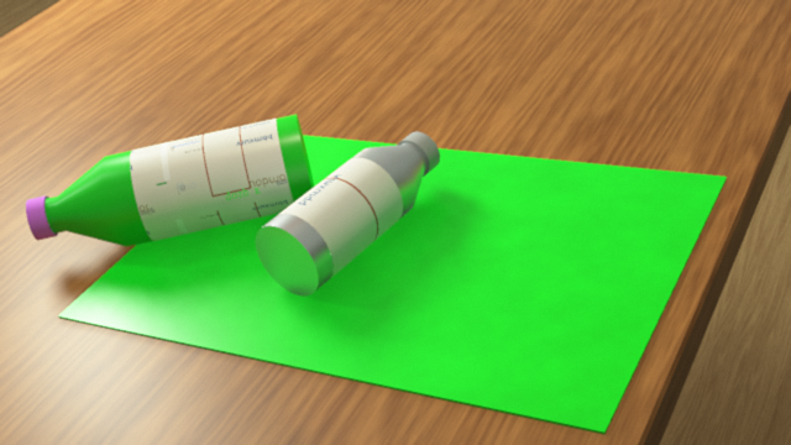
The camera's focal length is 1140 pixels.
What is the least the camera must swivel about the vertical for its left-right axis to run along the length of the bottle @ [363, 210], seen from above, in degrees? 52°
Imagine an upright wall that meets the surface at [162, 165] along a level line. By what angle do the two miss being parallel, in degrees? 61°
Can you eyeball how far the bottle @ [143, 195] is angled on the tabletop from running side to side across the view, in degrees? 8°
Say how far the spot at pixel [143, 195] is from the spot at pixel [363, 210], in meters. 0.16 metres
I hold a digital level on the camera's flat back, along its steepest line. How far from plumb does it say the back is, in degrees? 32°
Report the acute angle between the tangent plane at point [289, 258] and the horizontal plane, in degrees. 90°
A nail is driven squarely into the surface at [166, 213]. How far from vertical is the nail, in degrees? 90°
